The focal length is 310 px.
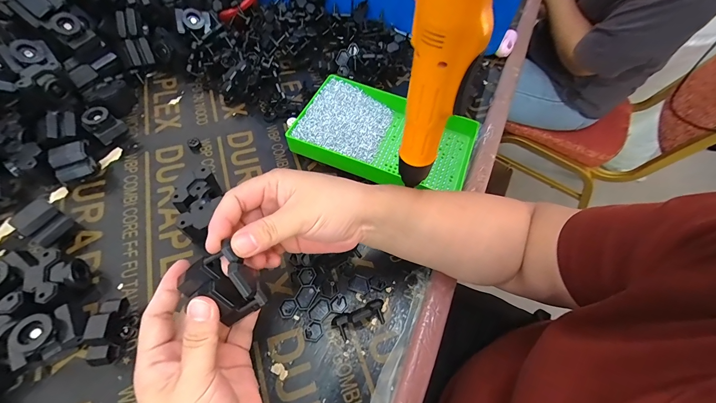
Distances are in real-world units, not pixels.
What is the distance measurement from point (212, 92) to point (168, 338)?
410mm

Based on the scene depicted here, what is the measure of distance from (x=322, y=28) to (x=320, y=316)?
0.517 m

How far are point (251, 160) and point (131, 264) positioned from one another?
7.47 inches

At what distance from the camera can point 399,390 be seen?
0.304 m

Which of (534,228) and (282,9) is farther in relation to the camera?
(282,9)

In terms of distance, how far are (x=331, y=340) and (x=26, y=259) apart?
1.090 ft

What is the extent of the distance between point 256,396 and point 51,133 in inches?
16.65

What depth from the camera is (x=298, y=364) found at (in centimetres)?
31.6

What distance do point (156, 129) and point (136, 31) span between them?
0.514 feet

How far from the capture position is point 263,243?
0.232 m

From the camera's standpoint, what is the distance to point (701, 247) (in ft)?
0.627

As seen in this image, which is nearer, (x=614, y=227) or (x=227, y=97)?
(x=614, y=227)

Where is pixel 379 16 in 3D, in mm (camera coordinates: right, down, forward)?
(41, -354, 598)

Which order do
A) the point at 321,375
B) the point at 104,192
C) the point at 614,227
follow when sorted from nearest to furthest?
the point at 614,227 < the point at 321,375 < the point at 104,192

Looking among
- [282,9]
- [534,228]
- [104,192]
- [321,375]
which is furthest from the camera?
[282,9]

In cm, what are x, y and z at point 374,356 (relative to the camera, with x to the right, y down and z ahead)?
(1.7, 16.2, 32.4)

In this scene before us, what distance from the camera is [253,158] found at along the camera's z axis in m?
0.447

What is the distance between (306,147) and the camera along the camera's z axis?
0.422 metres

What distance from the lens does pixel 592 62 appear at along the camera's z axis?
72.8cm

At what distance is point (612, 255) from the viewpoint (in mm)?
241

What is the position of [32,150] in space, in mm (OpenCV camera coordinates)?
(-407, -63, 390)

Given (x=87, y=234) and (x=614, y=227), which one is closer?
(x=614, y=227)

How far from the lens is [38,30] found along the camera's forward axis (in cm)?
43.9
